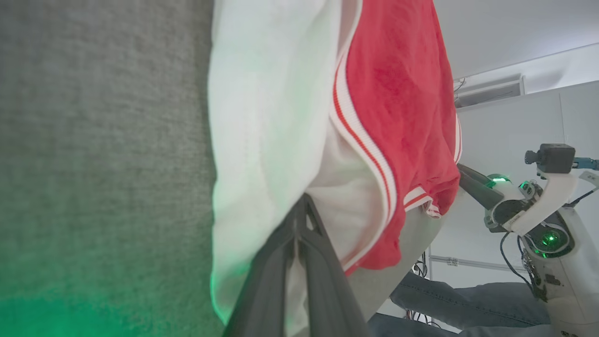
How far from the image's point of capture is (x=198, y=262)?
0.076 meters

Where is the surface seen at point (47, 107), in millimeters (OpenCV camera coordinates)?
(-50, -11, 44)

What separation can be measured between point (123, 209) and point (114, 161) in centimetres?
1.2

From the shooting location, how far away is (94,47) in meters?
0.048

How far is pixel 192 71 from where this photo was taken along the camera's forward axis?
64mm

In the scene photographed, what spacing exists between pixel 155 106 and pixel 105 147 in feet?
0.050

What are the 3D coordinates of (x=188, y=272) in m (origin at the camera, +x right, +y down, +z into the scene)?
(-0.035, 0.035, 0.073)

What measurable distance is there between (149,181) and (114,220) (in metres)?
0.012

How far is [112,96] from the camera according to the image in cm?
5.2

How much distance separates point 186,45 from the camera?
6.2 centimetres

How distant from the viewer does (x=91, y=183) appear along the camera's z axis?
0.051 m

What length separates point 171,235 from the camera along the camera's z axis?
6.7 cm

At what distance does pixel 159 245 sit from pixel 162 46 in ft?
0.178

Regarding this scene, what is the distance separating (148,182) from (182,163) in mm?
10

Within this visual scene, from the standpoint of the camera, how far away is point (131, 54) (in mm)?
53

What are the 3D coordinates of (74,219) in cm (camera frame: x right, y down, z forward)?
(-4.9, 1.3, 4.9)

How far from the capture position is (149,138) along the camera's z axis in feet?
0.194
